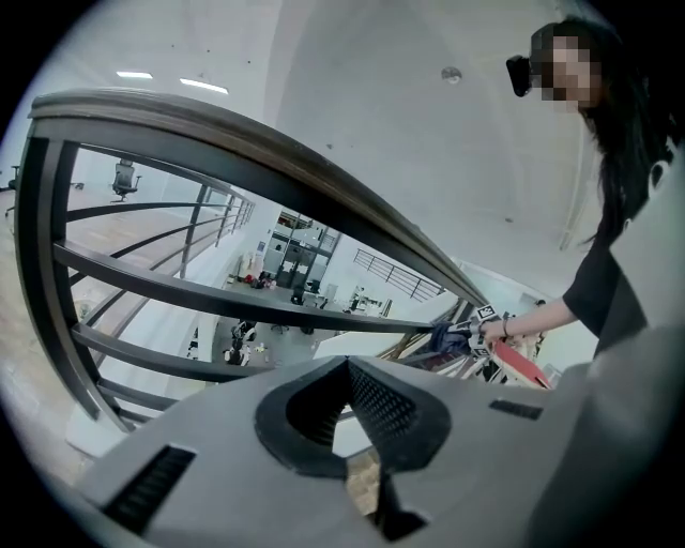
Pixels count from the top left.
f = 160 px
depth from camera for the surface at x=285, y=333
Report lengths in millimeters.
I'd estimate 5382 millimeters.

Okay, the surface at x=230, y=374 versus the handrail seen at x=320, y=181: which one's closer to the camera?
Should be the handrail seen at x=320, y=181.

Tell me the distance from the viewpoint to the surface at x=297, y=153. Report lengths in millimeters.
Its depth is about 170 millimeters.

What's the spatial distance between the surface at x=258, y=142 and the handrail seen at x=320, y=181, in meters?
About 0.092 meters apart.

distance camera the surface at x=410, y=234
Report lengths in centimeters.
The surface at x=410, y=234 sits about 31.5 centimeters away.

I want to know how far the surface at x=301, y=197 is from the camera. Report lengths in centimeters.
Close to 20.5 centimeters.

